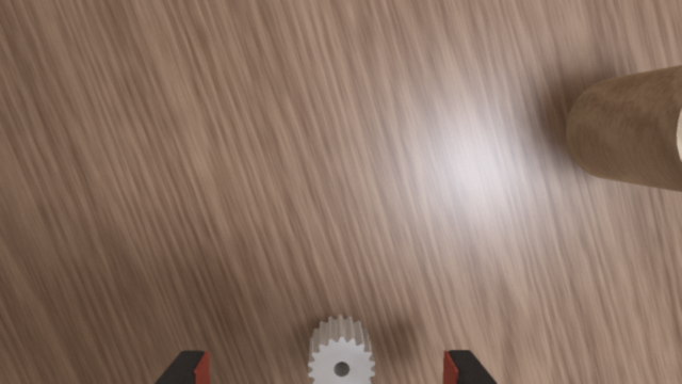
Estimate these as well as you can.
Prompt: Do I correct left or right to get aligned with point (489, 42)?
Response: The answer is right.

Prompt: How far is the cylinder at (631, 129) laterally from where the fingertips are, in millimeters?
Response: 98 millimeters right or so.

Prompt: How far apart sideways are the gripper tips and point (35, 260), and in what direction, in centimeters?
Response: About 12.0 centimeters left, I think.

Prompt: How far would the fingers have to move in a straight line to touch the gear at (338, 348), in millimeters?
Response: The fingertips are 13 millimeters from the gear at (338, 348).

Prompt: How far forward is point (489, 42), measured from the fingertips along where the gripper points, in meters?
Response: Still 0.029 meters.

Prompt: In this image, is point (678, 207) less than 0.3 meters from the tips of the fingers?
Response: yep

